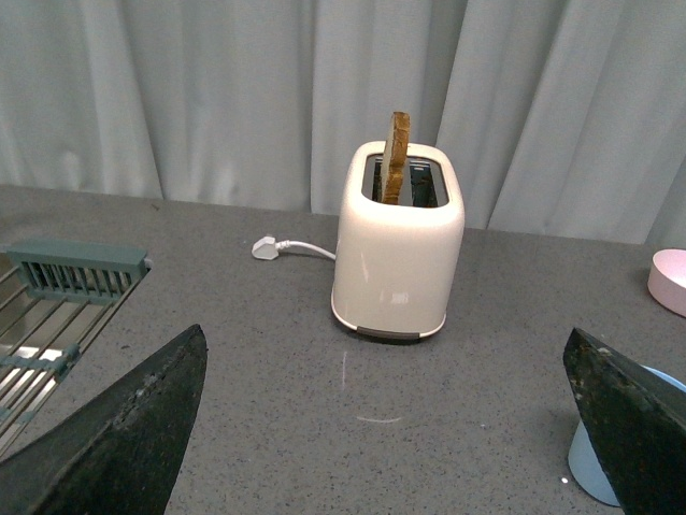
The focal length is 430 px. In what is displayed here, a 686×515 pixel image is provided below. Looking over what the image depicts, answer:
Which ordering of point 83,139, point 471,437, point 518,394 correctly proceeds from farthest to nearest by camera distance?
point 83,139, point 518,394, point 471,437

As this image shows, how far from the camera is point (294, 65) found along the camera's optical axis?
635 millimetres

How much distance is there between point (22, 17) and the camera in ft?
2.086

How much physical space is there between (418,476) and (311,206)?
1.604 feet

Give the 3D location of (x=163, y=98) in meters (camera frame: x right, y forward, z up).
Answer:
(-0.290, 0.693, 0.257)

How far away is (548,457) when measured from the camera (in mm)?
386

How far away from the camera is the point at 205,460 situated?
14.41 inches

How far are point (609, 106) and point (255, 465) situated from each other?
65.0 centimetres

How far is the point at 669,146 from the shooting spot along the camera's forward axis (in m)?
0.631

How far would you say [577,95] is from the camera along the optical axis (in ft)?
1.949

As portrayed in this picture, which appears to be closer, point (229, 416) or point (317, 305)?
point (229, 416)

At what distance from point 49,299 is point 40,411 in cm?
26.5

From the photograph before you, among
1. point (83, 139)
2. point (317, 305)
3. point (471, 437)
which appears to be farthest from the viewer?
point (83, 139)

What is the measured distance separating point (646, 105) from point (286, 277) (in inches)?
22.03

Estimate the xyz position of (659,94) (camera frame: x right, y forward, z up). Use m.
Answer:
(0.437, 0.590, 0.226)

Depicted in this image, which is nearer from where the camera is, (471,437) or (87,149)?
(471,437)

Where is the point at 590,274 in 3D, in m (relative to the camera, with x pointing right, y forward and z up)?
(0.371, 0.639, -0.026)

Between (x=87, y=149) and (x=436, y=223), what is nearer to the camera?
(x=436, y=223)

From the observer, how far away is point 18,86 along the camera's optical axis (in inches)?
27.17

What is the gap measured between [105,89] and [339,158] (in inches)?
15.03

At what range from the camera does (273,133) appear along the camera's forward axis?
0.695 meters

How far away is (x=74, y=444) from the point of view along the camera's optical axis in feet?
0.206

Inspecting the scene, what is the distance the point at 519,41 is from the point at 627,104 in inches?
7.04
